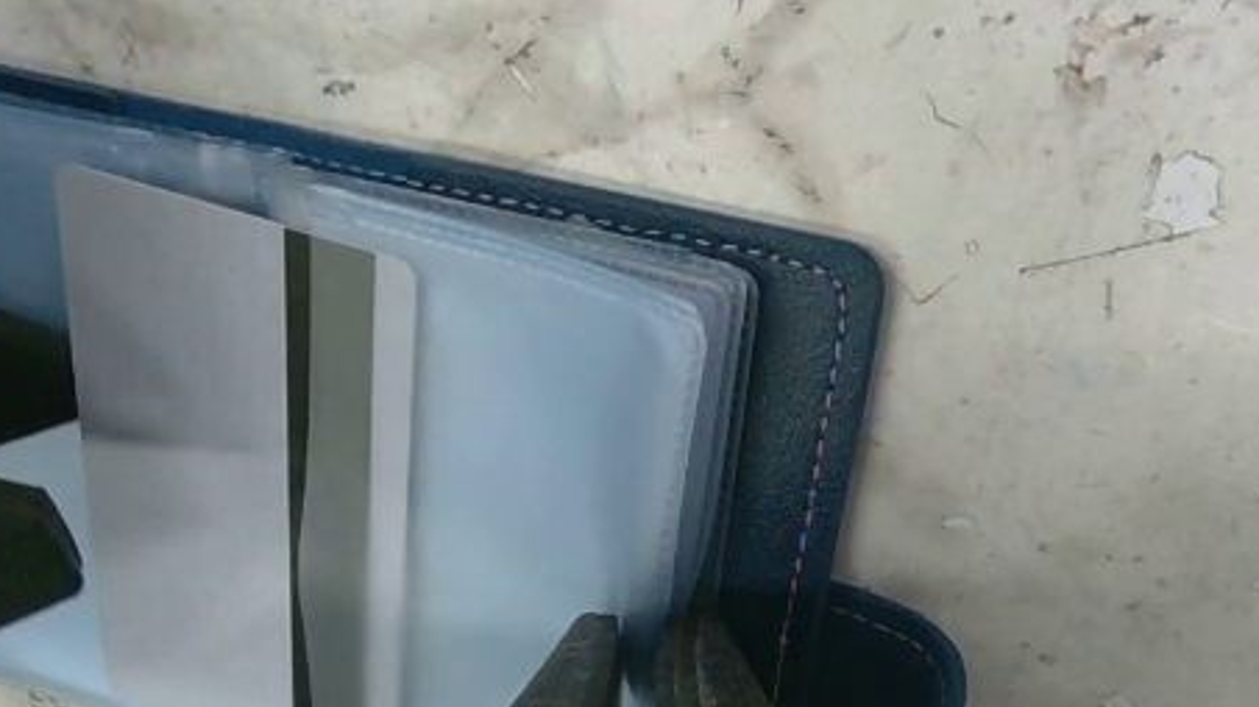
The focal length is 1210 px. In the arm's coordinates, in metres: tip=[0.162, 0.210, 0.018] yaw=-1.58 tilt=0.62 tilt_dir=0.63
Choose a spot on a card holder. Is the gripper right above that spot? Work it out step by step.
Card holder: at (856, 666)
Going straight down, the gripper lands at: (679, 609)
Gap right in the picture ~ 0.024 m
Gap up in the picture ~ -0.003 m
Picture right, in the arm's axes = (cos(yaw), sin(yaw)) = (cos(-1.58), sin(-1.58)) = (-0.009, -1.000)
Picture up, in the arm's axes = (-sin(yaw), cos(yaw)) = (1.000, -0.009)
Move = gap right * picture right + gap up * picture up = 0.024 * (-0.009, -1.000) + (-0.003) * (1.000, -0.009) = (-0.003, -0.024) m
Target = tip + move = (0.162, 0.210) + (-0.003, -0.024) = (0.159, 0.186) m
Length of the move = sqrt((-0.003)**2 + (-0.024)**2) = 0.024 m
Lined up (within 0.02 m)? 0.024 >= 0.02, so no
